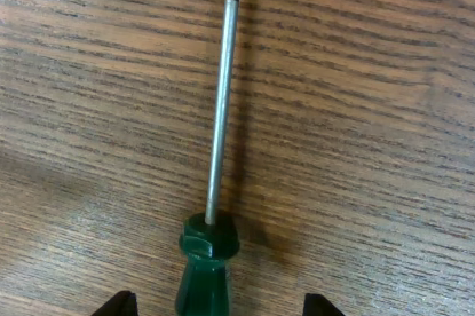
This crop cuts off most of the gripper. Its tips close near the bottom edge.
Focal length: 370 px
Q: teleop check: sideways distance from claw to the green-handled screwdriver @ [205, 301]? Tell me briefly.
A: From here, 0.004 m left.
